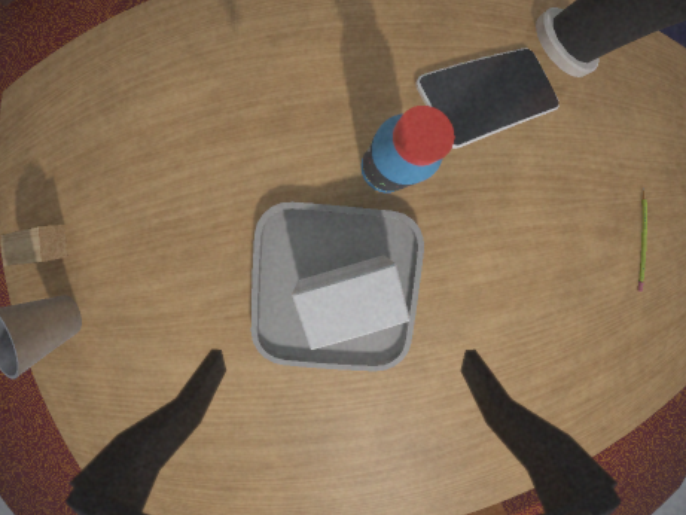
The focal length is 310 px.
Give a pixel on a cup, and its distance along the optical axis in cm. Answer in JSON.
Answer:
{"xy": [30, 331], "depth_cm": 17.4}

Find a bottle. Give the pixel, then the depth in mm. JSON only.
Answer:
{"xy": [414, 143], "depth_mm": 143}

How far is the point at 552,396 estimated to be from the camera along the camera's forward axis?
0.29m

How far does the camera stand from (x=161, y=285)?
0.26 meters

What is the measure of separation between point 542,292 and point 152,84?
0.45 m

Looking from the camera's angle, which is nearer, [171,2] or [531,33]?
[171,2]

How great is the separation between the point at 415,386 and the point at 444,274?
0.11 meters

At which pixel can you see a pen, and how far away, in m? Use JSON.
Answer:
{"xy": [643, 240], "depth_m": 0.271}

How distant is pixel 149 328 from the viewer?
0.860 ft

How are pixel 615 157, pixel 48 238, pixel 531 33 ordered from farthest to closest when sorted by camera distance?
pixel 615 157 > pixel 531 33 > pixel 48 238

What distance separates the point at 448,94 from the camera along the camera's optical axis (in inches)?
9.41

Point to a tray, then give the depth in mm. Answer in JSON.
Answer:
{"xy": [322, 249], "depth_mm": 257}

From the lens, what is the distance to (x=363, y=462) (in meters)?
0.29

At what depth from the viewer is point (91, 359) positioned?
264 mm

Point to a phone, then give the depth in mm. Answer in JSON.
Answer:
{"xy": [488, 94], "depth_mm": 240}

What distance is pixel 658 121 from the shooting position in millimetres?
257

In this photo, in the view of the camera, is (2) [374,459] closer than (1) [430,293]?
No

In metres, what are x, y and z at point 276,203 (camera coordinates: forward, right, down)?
(0.253, -0.056, -0.045)

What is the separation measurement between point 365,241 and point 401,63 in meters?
0.17

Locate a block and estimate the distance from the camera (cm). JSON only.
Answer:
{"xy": [350, 301], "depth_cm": 21.1}

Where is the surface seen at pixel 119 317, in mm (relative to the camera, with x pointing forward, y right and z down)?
(259, -231, 63)

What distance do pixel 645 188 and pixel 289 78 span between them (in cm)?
45.9

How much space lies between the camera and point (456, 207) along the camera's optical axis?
0.26 metres
